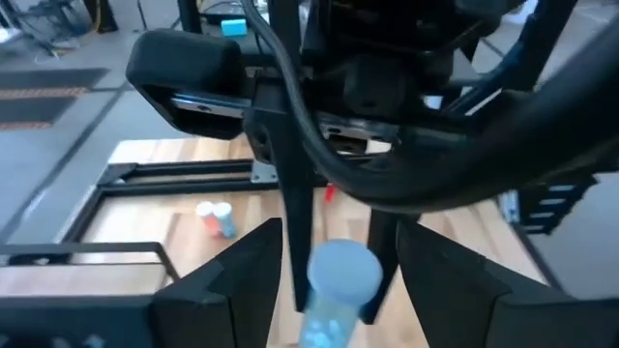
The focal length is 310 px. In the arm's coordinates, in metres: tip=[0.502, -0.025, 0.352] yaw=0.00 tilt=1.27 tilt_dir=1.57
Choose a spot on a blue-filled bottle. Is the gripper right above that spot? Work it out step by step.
Blue-filled bottle: at (344, 271)
Spot straight below the gripper: (339, 254)
Gap right in the picture ≈ 0.001 m
Gap up in the picture ≈ -0.006 m
Picture right, in the arm's axes = (cos(yaw), sin(yaw)) = (cos(0.00), sin(0.00)) = (1.000, 0.000)
Picture up, in the arm's axes = (-sin(yaw), cos(yaw)) = (0.000, 1.000)
Move = gap right × picture right + gap up × picture up = 0.001 × (1.000, 0.000) + (-0.006) × (0.000, 1.000) = (0.001, -0.006) m
Goal = tip + move = (0.502, -0.025) + (0.001, -0.006) = (0.503, -0.031) m
Length of the move = √(0.001² + (-0.006)²) = 0.006 m
Lined up (within 0.02 m)? 0.006 < 0.02, so yes
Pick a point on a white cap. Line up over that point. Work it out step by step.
White cap: at (205, 207)
Spot straight below the gripper: (339, 254)
Gap right in the picture ≈ -0.180 m
Gap up in the picture ≈ 0.282 m
Picture right, in the arm's axes = (cos(yaw), sin(yaw)) = (cos(0.00), sin(0.00)) = (1.000, 0.000)
Picture up, in the arm's axes = (-sin(yaw), cos(yaw)) = (0.000, 1.000)
Move = gap right × picture right + gap up × picture up = -0.180 × (1.000, 0.000) + 0.282 × (0.000, 1.000) = (-0.180, 0.282) m
Goal = tip + move = (0.502, -0.025) + (-0.180, 0.282) = (0.322, 0.257) m
Length of the move = √((-0.180)² + 0.282²) = 0.335 m
Already lined up (within 0.02 m)? 0.335 ≥ 0.02, so no
